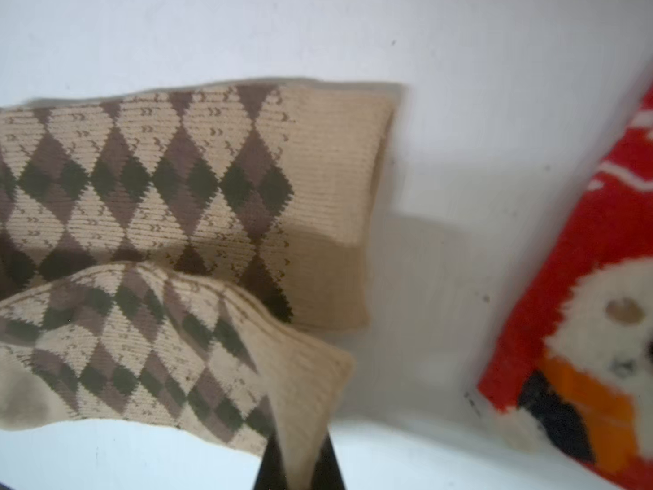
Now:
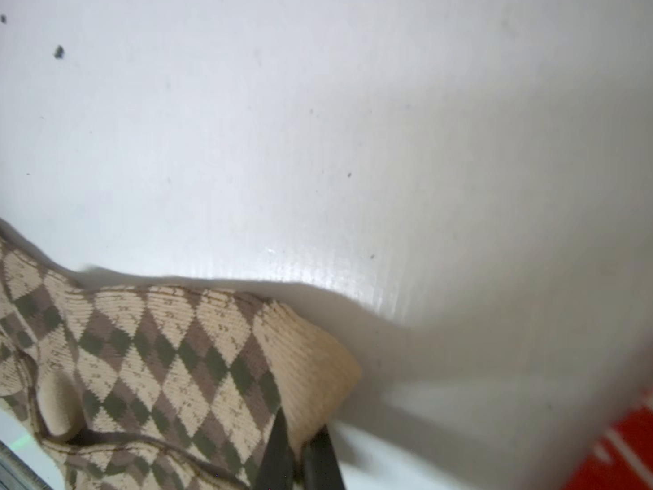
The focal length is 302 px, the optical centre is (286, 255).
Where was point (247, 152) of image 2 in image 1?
out of view
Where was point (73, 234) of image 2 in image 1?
[26, 70]
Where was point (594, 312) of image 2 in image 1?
[587, 65]
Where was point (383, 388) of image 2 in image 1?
[395, 191]
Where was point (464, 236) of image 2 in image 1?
[482, 6]
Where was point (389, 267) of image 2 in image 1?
[410, 51]
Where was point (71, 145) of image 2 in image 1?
out of view
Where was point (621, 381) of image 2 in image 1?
[606, 128]
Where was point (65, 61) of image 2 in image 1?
out of view
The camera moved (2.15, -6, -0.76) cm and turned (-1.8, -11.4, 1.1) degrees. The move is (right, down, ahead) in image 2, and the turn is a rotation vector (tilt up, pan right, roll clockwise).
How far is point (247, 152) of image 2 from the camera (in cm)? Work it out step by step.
Match in image 1: out of view, so can't triangulate
Depth ≈ 9.2 cm
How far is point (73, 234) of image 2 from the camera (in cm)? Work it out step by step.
Match in image 1: (26, 70)
Lens distortion: small, but non-square pixels can throw off triangulation
Depth ≈ 14.0 cm
